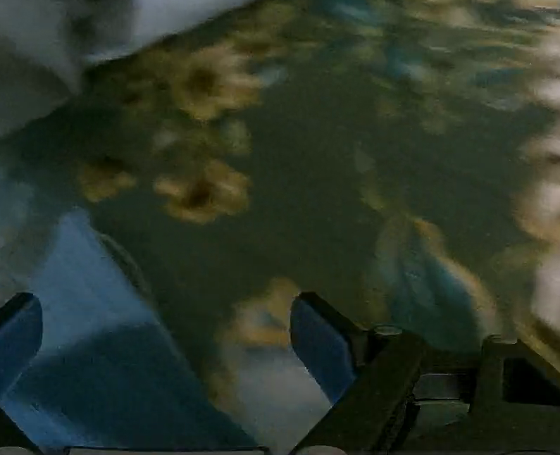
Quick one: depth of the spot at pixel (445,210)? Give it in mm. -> 189mm
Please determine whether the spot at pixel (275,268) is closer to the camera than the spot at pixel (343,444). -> no
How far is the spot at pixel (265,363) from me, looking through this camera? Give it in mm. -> 192mm
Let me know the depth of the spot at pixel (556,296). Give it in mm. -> 167mm
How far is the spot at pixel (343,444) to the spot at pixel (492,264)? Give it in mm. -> 129mm
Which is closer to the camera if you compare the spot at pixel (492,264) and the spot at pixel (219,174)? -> the spot at pixel (492,264)
